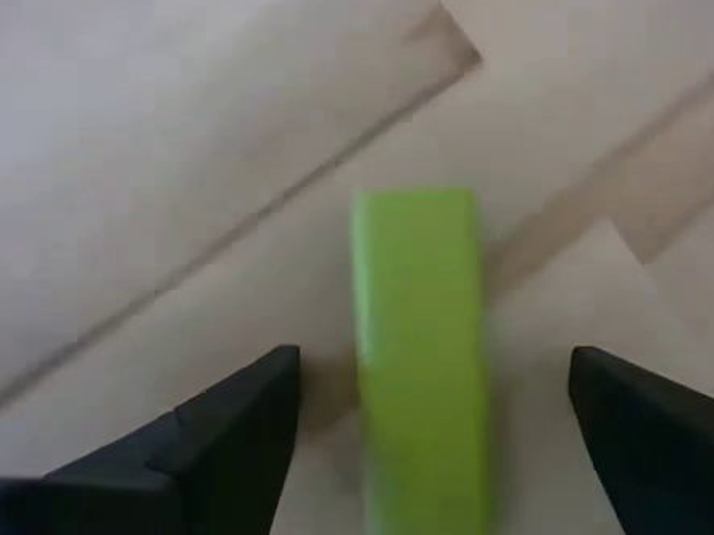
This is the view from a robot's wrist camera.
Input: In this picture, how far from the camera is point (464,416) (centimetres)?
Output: 9.3 cm.
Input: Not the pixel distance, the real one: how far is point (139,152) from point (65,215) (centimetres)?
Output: 2.0 cm.
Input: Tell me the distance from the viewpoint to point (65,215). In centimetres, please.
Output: 11.0 cm.
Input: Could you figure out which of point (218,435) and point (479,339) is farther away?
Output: Point (479,339).
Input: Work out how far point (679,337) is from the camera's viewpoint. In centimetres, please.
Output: 10.2 cm.
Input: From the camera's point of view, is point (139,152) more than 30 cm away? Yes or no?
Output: No.
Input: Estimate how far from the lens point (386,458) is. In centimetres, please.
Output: 9.5 cm.
